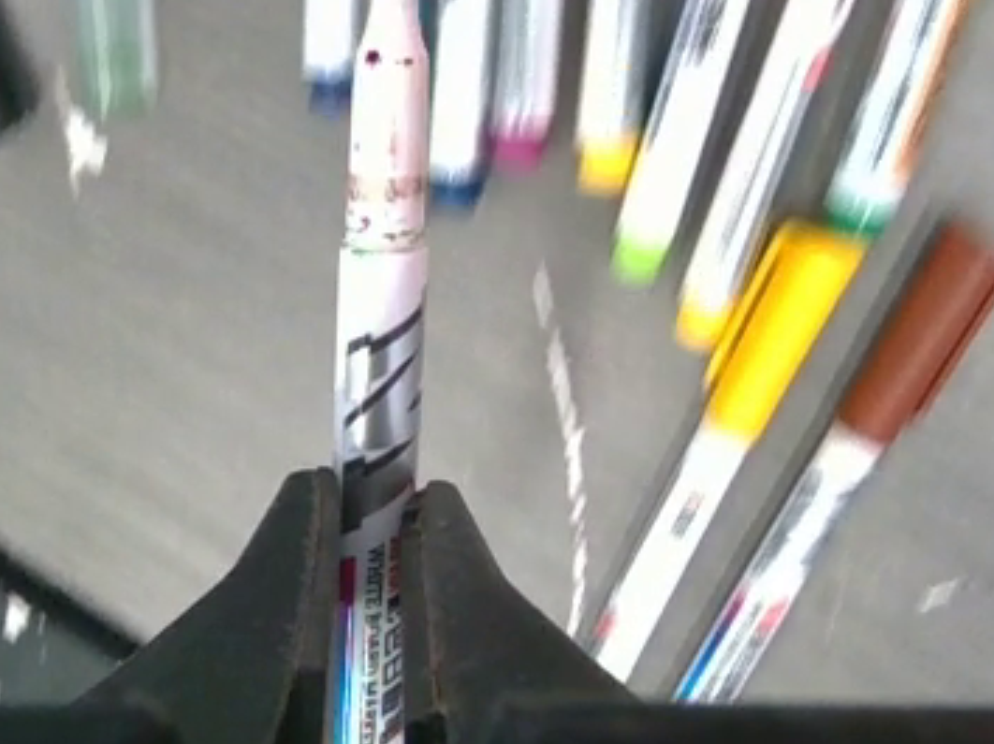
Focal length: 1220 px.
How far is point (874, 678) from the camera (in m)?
0.240
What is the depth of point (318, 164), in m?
0.234
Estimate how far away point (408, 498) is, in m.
0.131
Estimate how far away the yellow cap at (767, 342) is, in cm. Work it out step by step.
True span ≈ 3.9 cm
Edge pixels: (724, 427), (824, 232)
Span in the image = √((824 - 724)² + (427 - 232)²) = 219 px
Depth = focal length × true span / span in the image = 1220 × 3.9 / 219 = 21.7 cm
